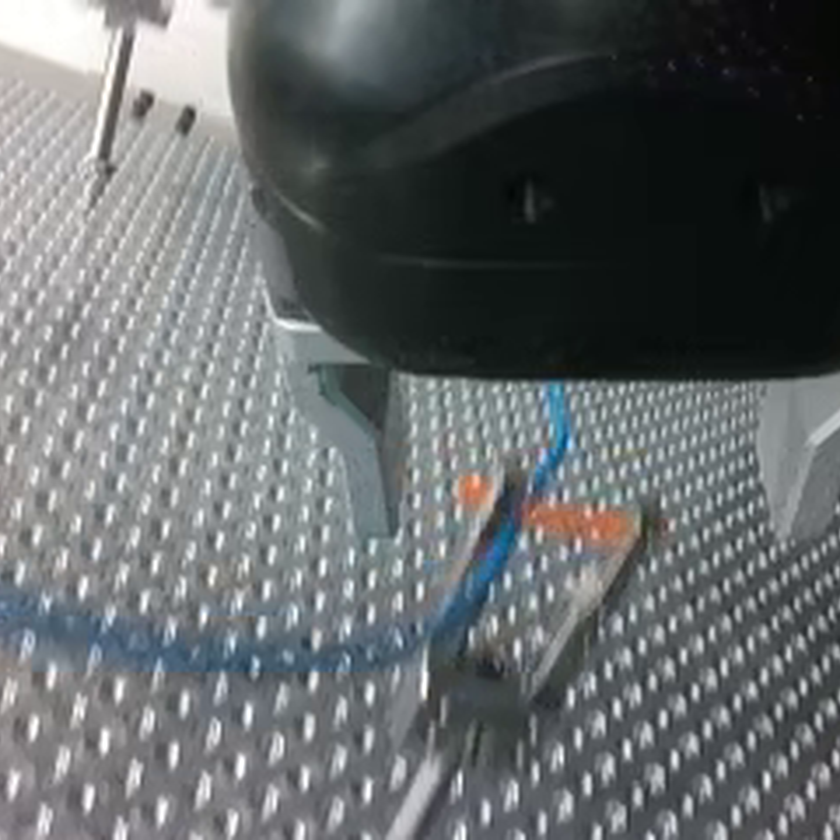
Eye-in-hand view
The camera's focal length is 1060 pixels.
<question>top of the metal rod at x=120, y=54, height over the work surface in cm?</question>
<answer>Its top is 8cm up.</answer>
